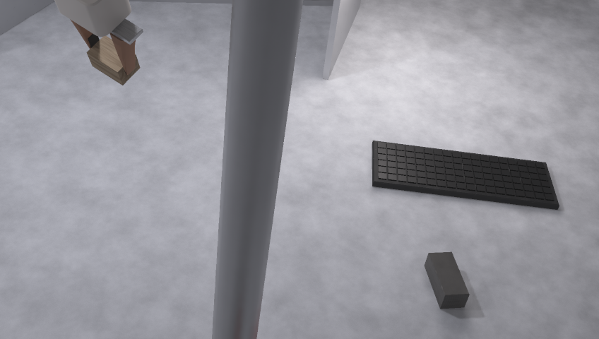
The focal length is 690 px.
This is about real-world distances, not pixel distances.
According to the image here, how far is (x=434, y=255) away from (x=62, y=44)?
98.2cm

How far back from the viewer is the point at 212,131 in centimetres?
140.5

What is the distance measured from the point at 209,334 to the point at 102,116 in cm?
57.7

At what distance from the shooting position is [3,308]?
1.03m

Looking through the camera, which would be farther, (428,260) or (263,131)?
(428,260)

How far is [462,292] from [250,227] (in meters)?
0.66

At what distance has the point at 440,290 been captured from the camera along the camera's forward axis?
1113 mm

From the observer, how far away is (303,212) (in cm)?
125.3

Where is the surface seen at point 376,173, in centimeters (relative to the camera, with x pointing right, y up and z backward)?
(14.9, -0.7, -133.6)

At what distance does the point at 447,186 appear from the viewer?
132.5 cm

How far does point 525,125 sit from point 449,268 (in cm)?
53.8

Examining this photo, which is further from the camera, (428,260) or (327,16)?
(327,16)

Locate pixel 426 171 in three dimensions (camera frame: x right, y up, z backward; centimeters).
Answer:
(24.8, -0.3, -135.2)

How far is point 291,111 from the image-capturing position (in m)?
1.49

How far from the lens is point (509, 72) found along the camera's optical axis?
170.0cm

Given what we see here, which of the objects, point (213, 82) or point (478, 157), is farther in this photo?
point (213, 82)

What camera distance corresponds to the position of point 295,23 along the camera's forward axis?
16.50 inches
